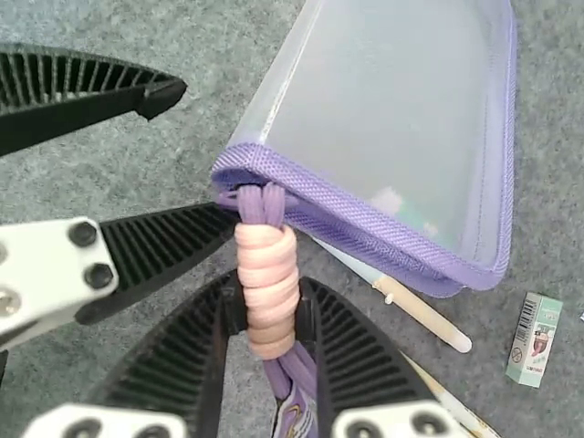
[request] Estimate the real-world distance between the point at (543, 205) and the point at (168, 345).
Options: 7.6 centimetres | 14.7 centimetres | 28.4 centimetres
[reply] 28.4 centimetres
[request] For this photo, is the point at (543, 205) or the point at (225, 338) closer to the camera?
Options: the point at (225, 338) | the point at (543, 205)
[reply] the point at (225, 338)
[request] distance from the point at (526, 29) to the point at (526, 394)?
Options: 47.8 centimetres | 25.4 centimetres | 90.0 centimetres
[reply] 25.4 centimetres
[request] From where the camera stands, is the point at (526, 29) or the point at (168, 345) closer?
Options: the point at (168, 345) | the point at (526, 29)
[reply] the point at (168, 345)
[request] What's the spatial distance between the point at (123, 334) and the point at (225, 338)?
Options: 4.0 centimetres | 8.6 centimetres | 1.9 centimetres | 18.4 centimetres
[reply] 18.4 centimetres
[request] What's the depth of the point at (487, 52) in this frame?
Options: 13.8 centimetres | 53.7 centimetres | 106.0 centimetres | 27.2 centimetres
[reply] 27.2 centimetres
[request] camera to the point at (123, 334) distance pls
Options: 11.9 centimetres | 17.9 centimetres | 27.0 centimetres
[reply] 27.0 centimetres
[request] Please report the distance between the lens and the point at (526, 394).
Options: 63.7 centimetres | 13.5 centimetres | 29.3 centimetres
[reply] 29.3 centimetres
